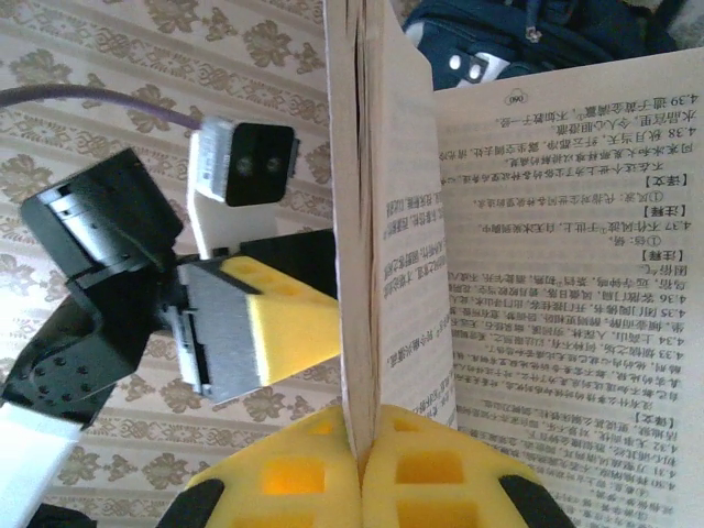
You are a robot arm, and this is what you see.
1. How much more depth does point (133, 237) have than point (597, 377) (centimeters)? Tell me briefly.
The gap is 8.3 cm.
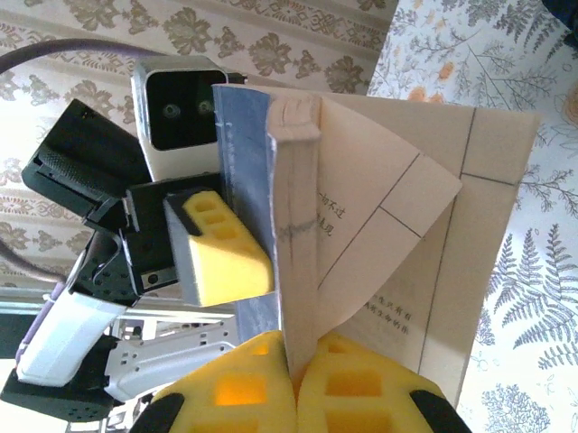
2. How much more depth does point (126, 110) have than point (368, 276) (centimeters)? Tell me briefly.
The gap is 49.9 cm.
